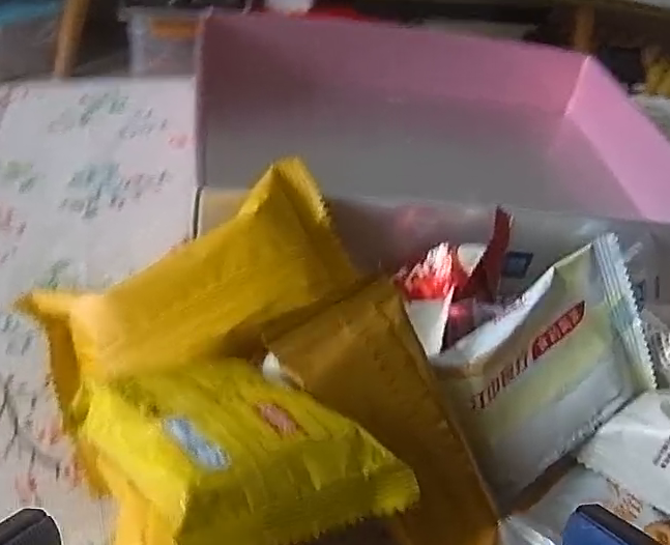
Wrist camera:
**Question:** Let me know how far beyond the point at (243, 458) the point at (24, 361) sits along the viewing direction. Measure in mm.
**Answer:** Looks like 104 millimeters.

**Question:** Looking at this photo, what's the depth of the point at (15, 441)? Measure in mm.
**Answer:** It's roughly 244 millimeters from the lens.

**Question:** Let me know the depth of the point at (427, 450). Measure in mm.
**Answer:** The depth is 211 millimeters.

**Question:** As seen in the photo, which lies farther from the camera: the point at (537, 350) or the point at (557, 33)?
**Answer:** That would be the point at (557, 33).

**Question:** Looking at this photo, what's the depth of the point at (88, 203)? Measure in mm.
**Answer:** It's roughly 352 millimeters from the lens.

